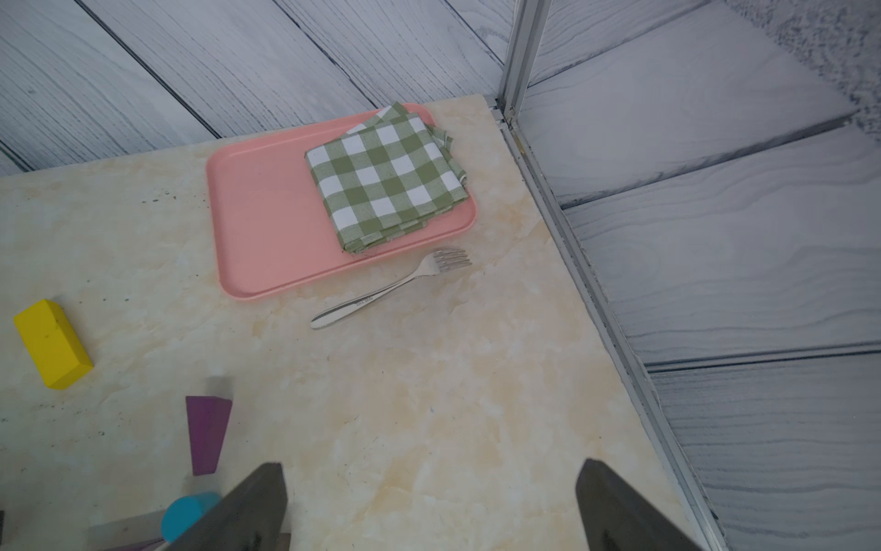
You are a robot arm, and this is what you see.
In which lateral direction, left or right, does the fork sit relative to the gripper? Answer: Left
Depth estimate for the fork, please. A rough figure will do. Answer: About 0.35 m
